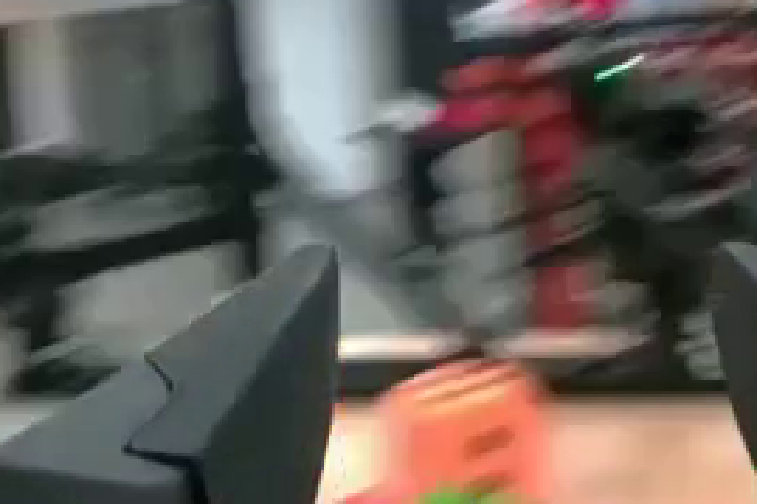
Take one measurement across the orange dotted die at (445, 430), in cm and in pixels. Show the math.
Real size ≈ 10.1 cm
Endpoints: (386, 430), (544, 430)
Apparent size = 544 − 386 = 158 px
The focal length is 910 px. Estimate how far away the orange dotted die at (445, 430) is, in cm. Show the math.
Distance from the camera = focal length × real size ÷ apparent size = 910 × 10.1 ÷ 158 = 58.2 cm
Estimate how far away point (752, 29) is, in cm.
237.4
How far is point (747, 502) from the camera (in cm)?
55.0
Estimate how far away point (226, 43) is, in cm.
78.6
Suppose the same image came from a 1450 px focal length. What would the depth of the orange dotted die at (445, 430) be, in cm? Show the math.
Distance from the camera = focal length × real size ÷ apparent size = 1450 × 10.1 ÷ 158 = 92.7 cm
